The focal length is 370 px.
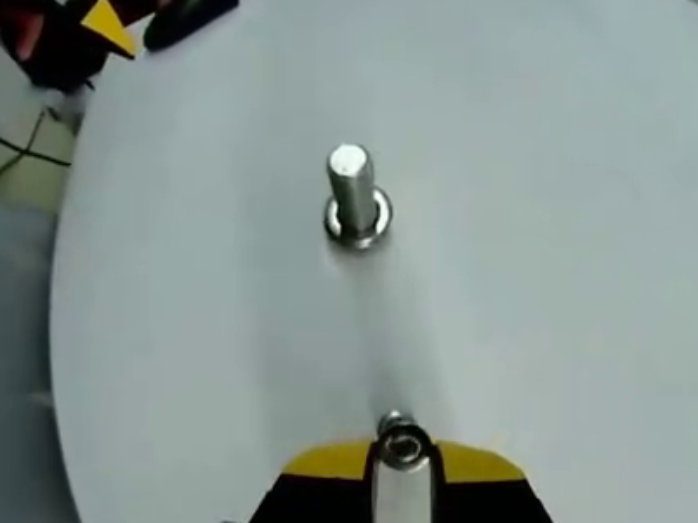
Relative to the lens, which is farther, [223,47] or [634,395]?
[223,47]

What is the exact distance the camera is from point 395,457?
0.116 m

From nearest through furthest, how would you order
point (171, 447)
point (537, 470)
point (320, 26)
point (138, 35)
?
point (537, 470) → point (171, 447) → point (320, 26) → point (138, 35)

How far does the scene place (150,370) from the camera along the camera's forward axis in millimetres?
190

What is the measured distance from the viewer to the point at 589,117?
0.223 metres

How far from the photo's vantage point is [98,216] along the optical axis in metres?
0.235

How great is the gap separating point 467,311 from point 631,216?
0.138 m

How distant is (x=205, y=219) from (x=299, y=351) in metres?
0.103

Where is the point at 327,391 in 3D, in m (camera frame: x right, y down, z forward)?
(-0.012, 0.065, 0.177)

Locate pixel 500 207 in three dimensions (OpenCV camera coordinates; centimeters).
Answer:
(8.8, -3.3, 20.2)

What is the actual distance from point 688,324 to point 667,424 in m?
0.069

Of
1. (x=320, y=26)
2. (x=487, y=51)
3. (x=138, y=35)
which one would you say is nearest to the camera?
(x=487, y=51)

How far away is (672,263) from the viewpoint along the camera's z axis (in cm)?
17.7

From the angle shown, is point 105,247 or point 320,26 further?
point 320,26

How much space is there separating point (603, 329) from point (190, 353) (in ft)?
0.775

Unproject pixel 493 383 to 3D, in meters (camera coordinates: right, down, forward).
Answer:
(0.073, 0.062, 0.169)

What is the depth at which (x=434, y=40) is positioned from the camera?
0.260m

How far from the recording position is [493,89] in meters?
0.236

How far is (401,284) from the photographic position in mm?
192

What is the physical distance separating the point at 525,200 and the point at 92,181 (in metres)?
0.326

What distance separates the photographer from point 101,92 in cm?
29.4

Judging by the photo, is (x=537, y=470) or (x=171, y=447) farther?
(x=171, y=447)

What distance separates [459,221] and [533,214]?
0.048 meters
